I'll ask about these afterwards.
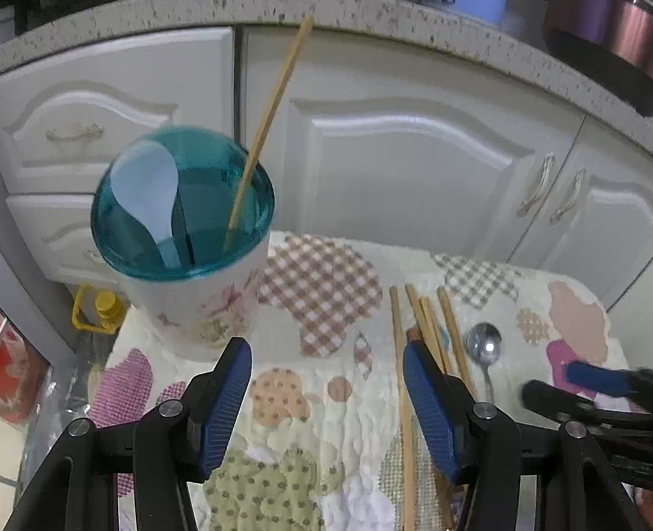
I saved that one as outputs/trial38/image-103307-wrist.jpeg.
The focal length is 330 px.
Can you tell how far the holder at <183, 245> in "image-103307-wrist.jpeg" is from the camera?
22.0 cm

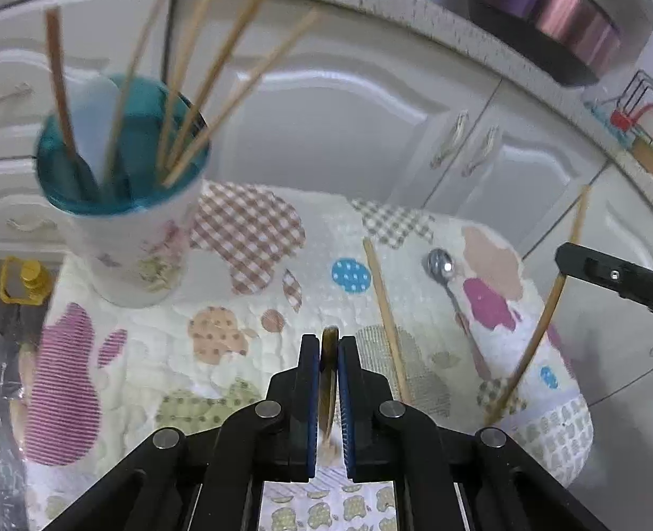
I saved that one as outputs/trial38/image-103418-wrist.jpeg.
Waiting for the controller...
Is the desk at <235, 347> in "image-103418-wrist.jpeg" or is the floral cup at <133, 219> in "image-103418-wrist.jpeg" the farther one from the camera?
the desk

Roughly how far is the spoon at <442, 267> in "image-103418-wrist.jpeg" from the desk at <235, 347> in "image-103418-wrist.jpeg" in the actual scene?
24.0 cm

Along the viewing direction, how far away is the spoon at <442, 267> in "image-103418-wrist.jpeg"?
35.5 cm

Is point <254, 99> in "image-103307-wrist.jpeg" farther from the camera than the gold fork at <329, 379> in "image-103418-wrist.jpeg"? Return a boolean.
true

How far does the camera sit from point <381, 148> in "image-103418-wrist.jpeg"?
45.6 cm

